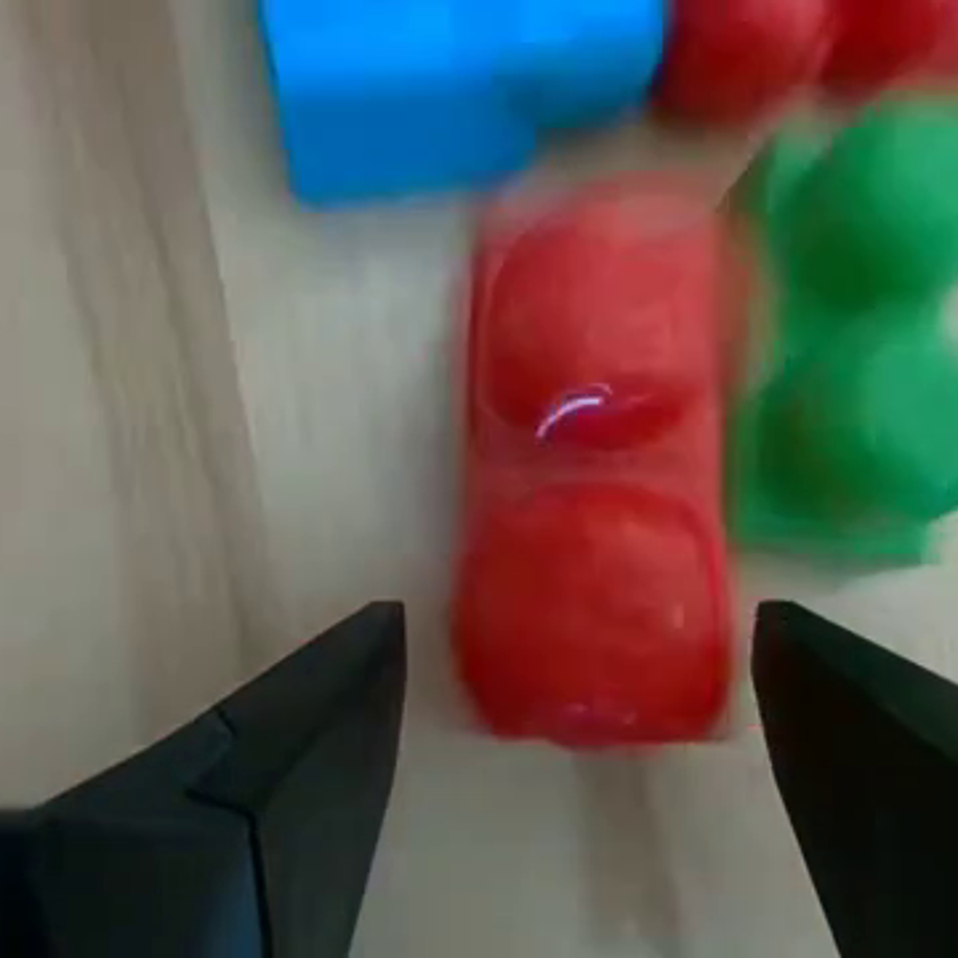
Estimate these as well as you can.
Looking at this wrist-camera photo, should the end effector go up or down to be pointed right at the small red two-stud brick seen at x=597, y=453?
Answer: up
Across and up/down, how far is the small green two-stud brick seen at x=866, y=349 from where the TCP is pointing?
Answer: 3.5 centimeters to the right, then 3.4 centimeters up
How far in front of the tool tip does the small green two-stud brick seen at x=866, y=349 sit along the approach axis, ignoring sideways offset?
Answer: 0.9 centimeters
What distance along the pointing axis separates the jaws from the small red two-stud brick seen at x=597, y=453?
Answer: 0.5 centimeters
To get my fingers lined up with the small red two-stud brick seen at x=597, y=453, which way and how far do I move sideways?
Answer: 0.2 centimeters to the right
